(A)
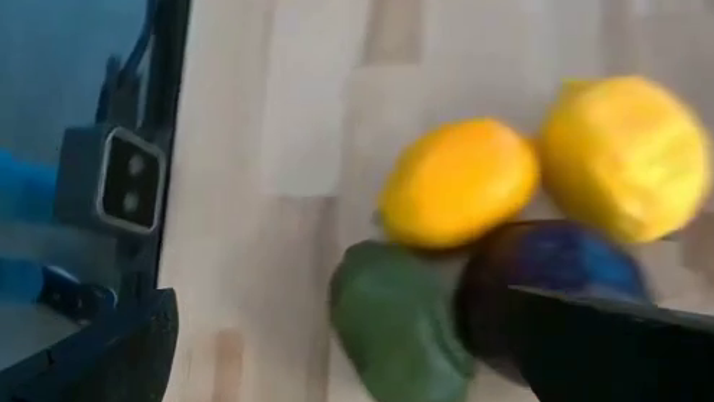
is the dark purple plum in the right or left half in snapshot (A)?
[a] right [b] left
[a] right
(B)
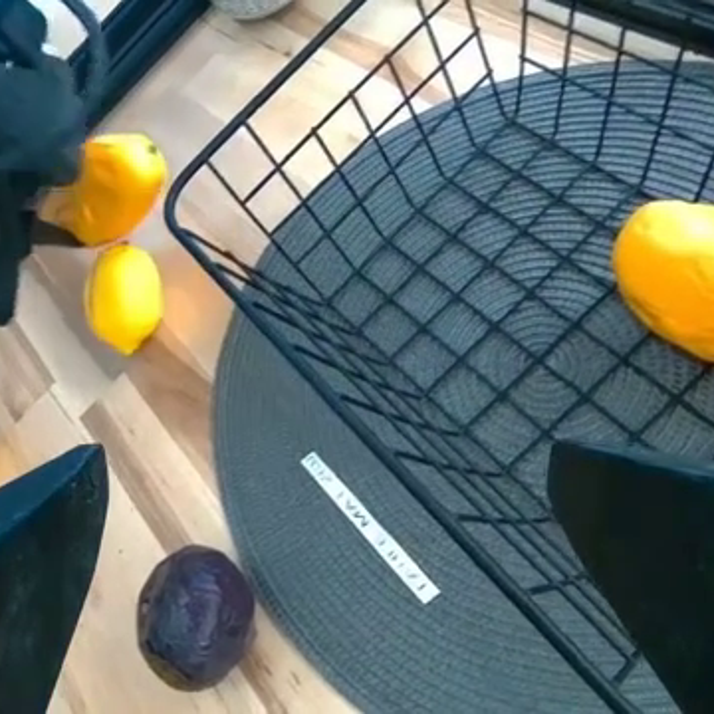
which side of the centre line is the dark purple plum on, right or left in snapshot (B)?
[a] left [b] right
[a] left
